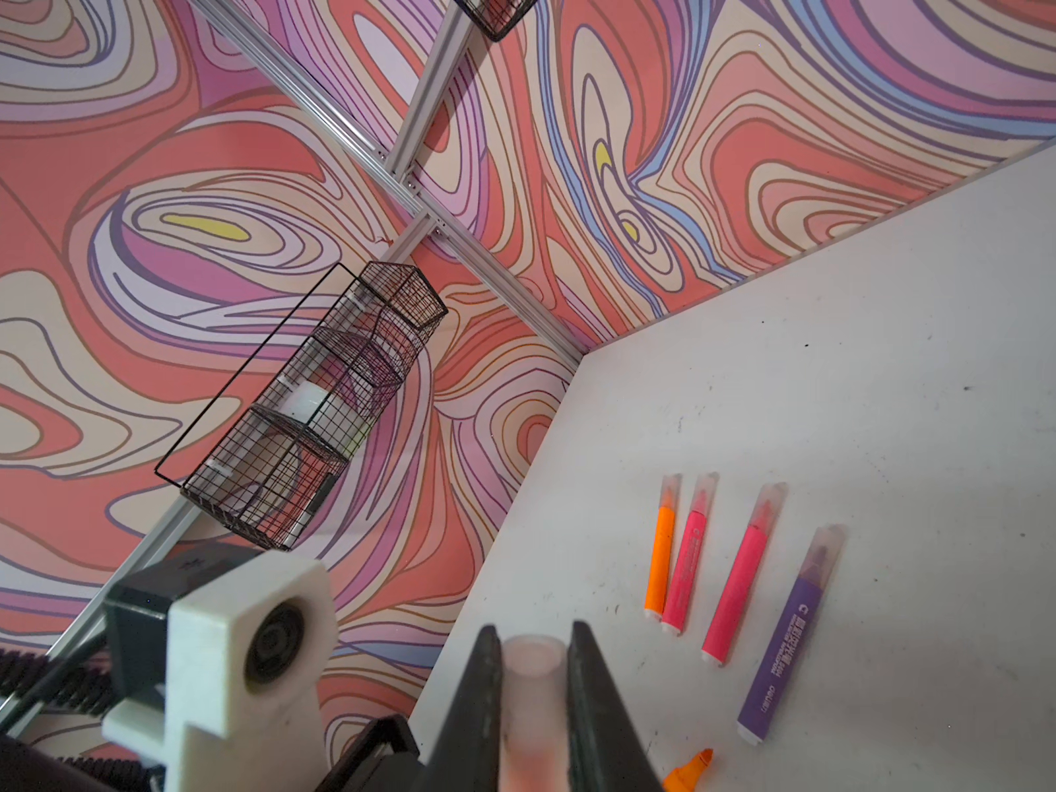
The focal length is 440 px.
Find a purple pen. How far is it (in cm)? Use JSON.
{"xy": [798, 617], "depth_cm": 28.8}
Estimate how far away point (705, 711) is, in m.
0.307
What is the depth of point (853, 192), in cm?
48.3
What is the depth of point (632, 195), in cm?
60.9
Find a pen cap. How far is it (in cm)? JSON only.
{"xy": [828, 537], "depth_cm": 30.7}
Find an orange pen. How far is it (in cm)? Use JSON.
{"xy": [657, 587], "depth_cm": 38.8}
